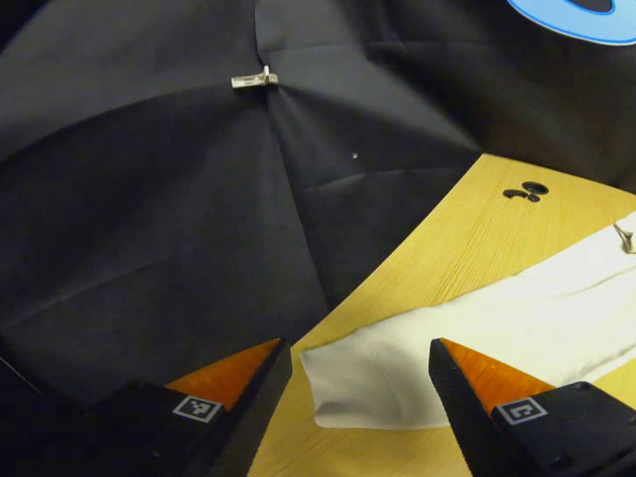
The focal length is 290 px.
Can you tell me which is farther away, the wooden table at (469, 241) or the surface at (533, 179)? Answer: the surface at (533, 179)
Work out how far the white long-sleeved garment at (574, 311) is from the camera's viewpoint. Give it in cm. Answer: 19.1 cm
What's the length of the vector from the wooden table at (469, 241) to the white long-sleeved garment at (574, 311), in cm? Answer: 18.1 cm
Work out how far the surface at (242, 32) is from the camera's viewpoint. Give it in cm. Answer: 40.8 cm
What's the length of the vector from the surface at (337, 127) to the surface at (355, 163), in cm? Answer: 10.4 cm
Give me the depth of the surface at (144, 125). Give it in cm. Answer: 37.8 cm
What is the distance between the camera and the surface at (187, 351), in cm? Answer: 53.8 cm
